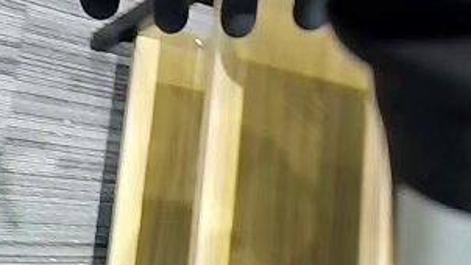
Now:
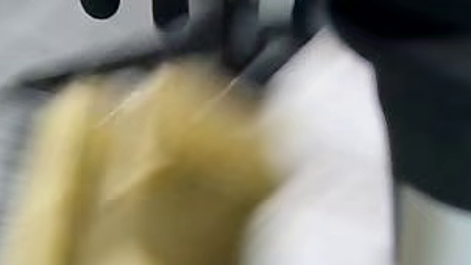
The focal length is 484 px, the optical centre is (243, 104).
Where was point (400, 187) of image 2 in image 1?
on the gripper
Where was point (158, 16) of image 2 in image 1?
on the gripper
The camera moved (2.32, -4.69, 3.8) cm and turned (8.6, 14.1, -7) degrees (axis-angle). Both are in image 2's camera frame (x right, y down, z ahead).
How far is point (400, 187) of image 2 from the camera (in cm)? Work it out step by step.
Same point in image 1: it moves with the camera, so can't triangulate
Depth by eye: about 6.5 cm
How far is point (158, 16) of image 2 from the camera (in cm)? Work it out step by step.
Same point in image 1: it moves with the camera, so can't triangulate
Depth by eye: about 18.5 cm
